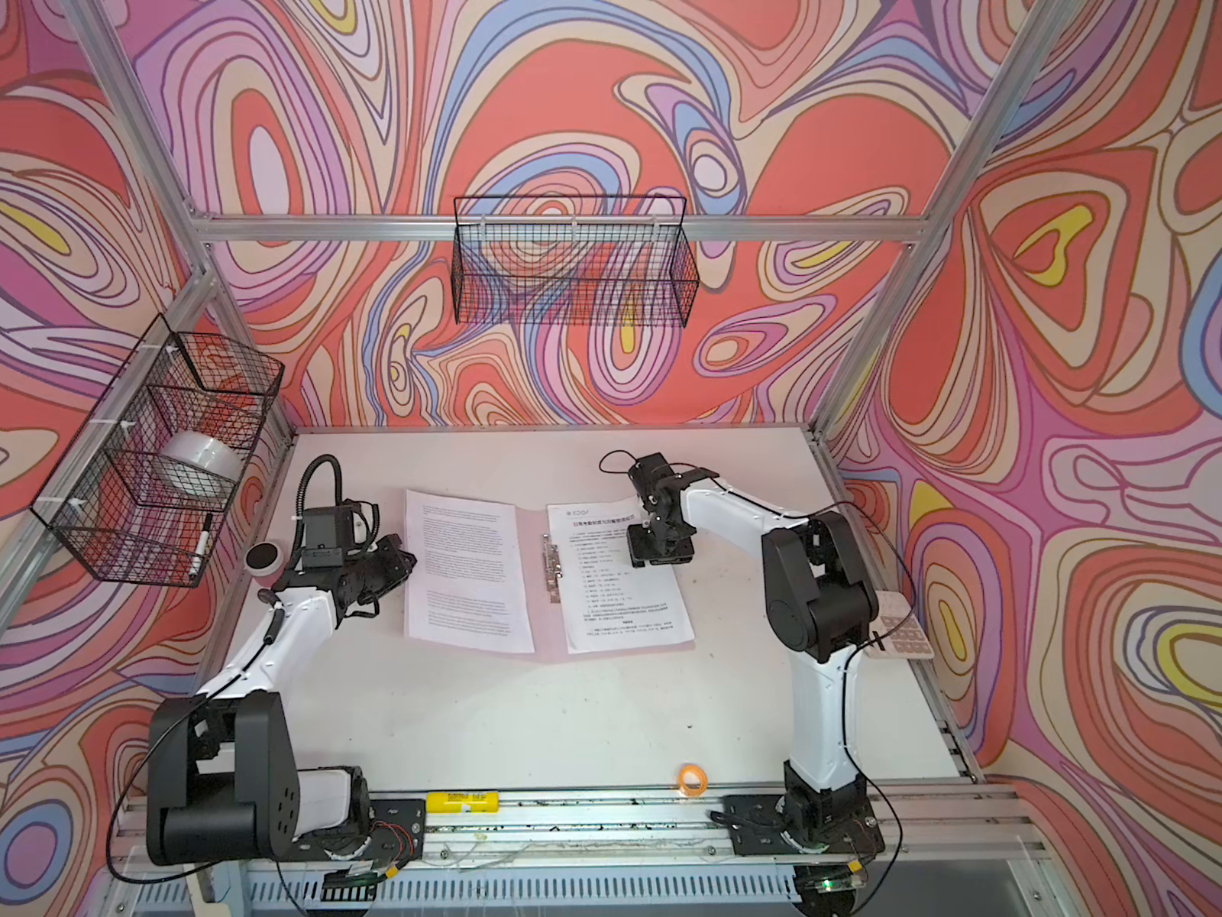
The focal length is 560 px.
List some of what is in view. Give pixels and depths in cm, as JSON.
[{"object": "white tape roll in basket", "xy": [204, 464], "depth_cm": 73.5}, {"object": "orange tape ring", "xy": [688, 770], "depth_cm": 79.0}]
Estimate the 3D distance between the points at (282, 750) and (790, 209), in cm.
105.2
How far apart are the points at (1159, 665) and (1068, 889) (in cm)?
34.0
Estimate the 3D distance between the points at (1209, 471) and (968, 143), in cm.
56.7
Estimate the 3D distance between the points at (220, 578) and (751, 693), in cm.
93.3
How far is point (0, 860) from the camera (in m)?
0.580
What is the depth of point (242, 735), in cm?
42.3
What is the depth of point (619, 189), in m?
0.911
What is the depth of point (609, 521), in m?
1.077
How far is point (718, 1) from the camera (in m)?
0.741
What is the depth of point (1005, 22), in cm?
74.3
